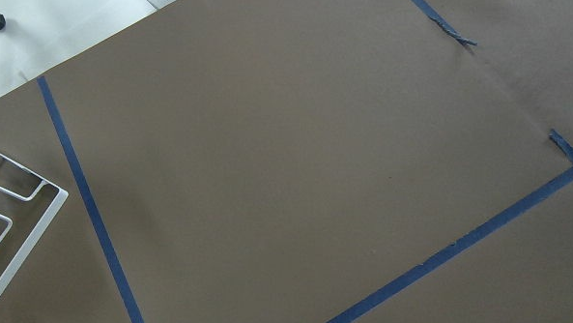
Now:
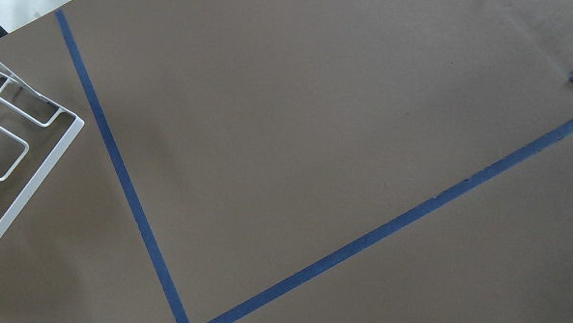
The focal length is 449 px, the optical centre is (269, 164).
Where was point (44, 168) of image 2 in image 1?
[28, 244]
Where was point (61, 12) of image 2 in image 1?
[44, 79]
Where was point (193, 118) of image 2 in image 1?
[177, 186]
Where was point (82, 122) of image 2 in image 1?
[66, 193]
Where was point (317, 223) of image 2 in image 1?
[304, 295]
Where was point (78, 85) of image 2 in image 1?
[61, 155]
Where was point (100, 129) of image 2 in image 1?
[84, 199]
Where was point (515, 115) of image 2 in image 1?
[497, 176]
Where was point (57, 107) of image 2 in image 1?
[40, 179]
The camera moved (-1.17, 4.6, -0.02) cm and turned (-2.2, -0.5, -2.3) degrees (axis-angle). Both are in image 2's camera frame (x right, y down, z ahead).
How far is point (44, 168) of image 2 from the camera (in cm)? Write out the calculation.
In image 1: (28, 244)
Lens distortion: small
Corrected for the turn = (28, 244) rotated by (2.2, 0.5, 2.3) degrees = (32, 216)
Disparity in y = 216 - 168 = 48 px
Pixels from centre = 216 - 164 = 52 px
Depth = (focal length * move down - pixels from centre * move ahead) / disparity = (449 * 4.6 - 52 * (-0.02)) / 48 = (2065.4 - (-1.04)) / 48 = 2066.44 / 48 = 43.1 cm
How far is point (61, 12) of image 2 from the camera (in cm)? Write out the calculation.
In image 1: (44, 79)
Lens distortion: small
Corrected for the turn = (44, 79) rotated by (2.2, 0.5, 2.3) degrees = (51, 52)
Disparity in y = 52 - 12 = 40 px
Pixels from centre = 52 - 164 = -112 px
Depth = (focal length * move down - pixels from centre * move ahead) / disparity = (449 * 4.6 - (-112) * (-0.02)) / 40 = (2065.4 - 2.24) / 40 = 2063.16 / 40 = 51.6 cm
